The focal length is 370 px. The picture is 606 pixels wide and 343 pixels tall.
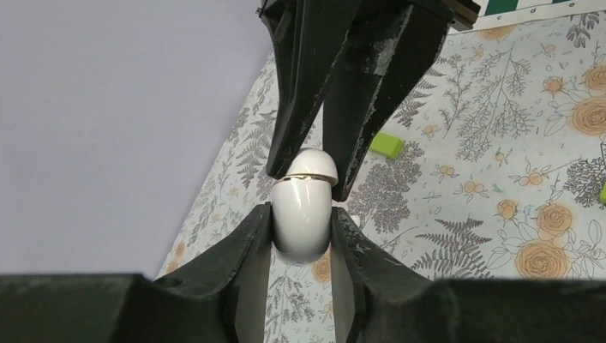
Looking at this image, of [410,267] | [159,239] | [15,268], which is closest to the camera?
[410,267]

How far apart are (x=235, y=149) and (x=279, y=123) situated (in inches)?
23.03

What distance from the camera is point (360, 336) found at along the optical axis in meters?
0.064

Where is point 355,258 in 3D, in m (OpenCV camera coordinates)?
(0.013, 0.021, 0.090)

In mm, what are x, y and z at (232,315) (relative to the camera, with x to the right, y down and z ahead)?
(-12, 25, 64)

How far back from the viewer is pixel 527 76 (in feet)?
1.291

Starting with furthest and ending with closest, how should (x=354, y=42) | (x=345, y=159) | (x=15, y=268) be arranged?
(x=15, y=268) → (x=354, y=42) → (x=345, y=159)

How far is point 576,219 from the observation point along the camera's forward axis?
313 mm

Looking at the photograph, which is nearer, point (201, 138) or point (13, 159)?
point (13, 159)

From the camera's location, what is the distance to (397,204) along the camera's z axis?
434 mm

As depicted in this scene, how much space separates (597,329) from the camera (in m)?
0.031

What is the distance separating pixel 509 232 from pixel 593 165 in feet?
0.301

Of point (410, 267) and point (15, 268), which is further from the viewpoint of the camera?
point (15, 268)

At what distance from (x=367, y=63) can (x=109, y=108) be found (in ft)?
1.872

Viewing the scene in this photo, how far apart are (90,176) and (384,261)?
63.7 cm

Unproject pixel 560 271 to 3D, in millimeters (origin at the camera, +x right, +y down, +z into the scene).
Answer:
(217, 84, 306)

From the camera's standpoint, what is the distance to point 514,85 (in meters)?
0.399

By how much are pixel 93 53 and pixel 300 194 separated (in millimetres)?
585

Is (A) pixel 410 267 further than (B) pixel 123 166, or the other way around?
(B) pixel 123 166

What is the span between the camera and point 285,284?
496 millimetres

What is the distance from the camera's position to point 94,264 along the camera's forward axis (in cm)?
63.9

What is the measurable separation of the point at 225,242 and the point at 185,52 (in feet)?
2.121

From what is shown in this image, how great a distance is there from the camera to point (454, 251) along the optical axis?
1.210ft
